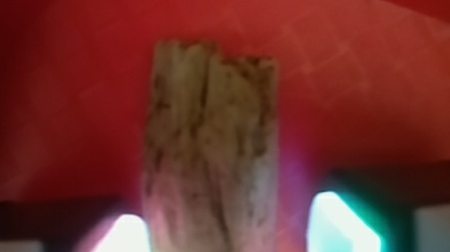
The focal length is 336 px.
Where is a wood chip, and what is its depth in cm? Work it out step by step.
Location: (212, 194)
Edges: (143, 189), (277, 186)
Apparent size = √((277 − 143)² + (189 − 186)²) = 134 px
Actual size ≈ 2.1 cm
Distance = focal length × actual size ÷ apparent size = 336 × 2.1 ÷ 134 = 5.3 cm
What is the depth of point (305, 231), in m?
0.065
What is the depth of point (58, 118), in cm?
6.0
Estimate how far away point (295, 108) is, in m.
0.063
